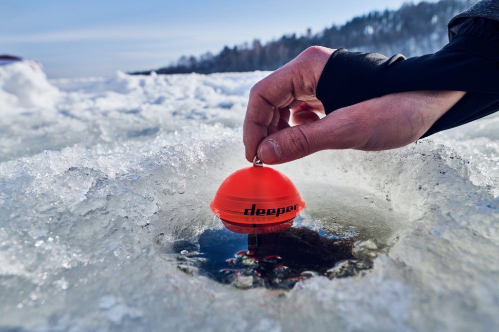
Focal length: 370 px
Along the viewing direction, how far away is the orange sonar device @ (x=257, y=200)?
Somewhere near 0.259 meters.
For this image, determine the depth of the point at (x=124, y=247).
I'd estimate 0.222 meters.
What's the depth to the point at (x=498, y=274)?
I'd say 0.176 meters.
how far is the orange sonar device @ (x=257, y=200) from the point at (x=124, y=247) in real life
I'd say 0.091 meters.
